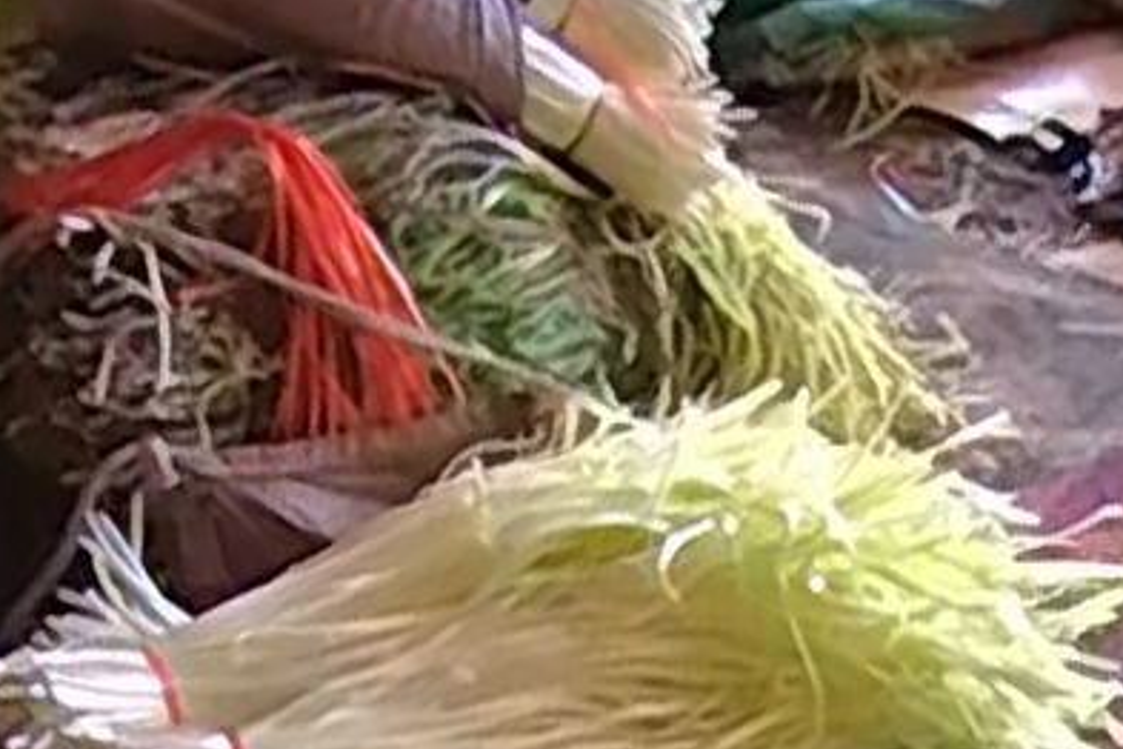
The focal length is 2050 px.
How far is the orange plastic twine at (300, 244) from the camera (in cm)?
126.2
